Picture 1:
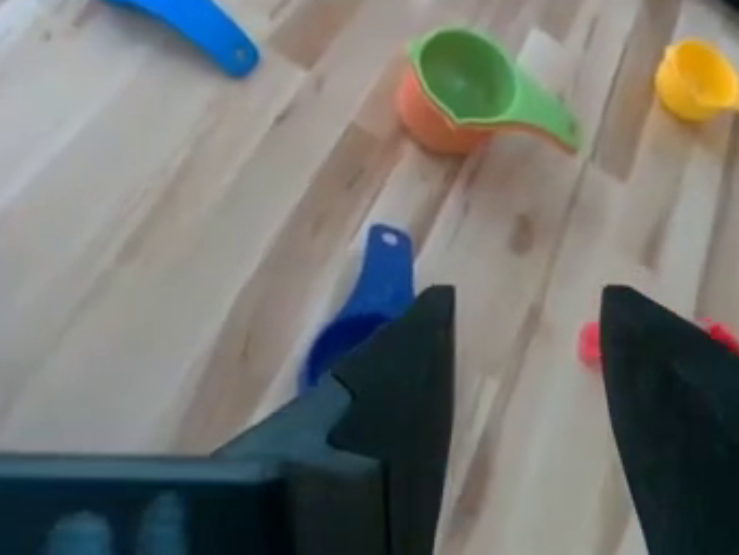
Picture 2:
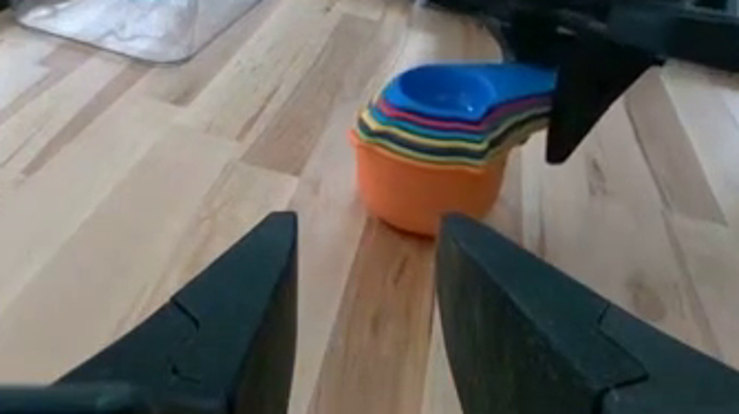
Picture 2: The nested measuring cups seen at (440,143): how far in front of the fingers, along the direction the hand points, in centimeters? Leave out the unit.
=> 22.8
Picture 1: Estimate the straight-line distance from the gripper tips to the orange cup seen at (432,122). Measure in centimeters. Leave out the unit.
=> 39.6
